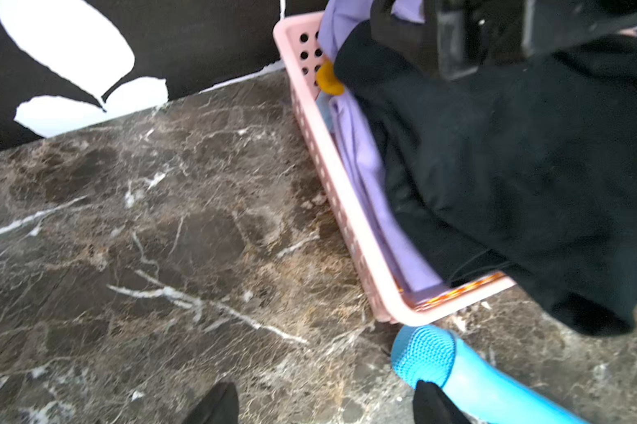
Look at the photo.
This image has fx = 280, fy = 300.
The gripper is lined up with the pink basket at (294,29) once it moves 0.03m to the left and 0.13m up.
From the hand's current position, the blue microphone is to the right.
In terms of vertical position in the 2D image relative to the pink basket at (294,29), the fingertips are further down.
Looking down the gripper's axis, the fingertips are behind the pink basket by 0.23m.
